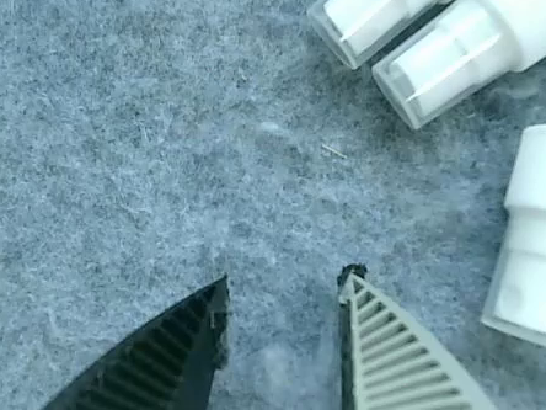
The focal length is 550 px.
Would you say point column 541, row 153 lies more than 30 centimeters from where the camera is? (Y/N) N
How far from point column 54, row 373 is point column 294, row 15 in centimeters? 10.7 centimeters
From point column 55, row 218, how far is point column 321, row 230 in centimeters? 6.9 centimeters
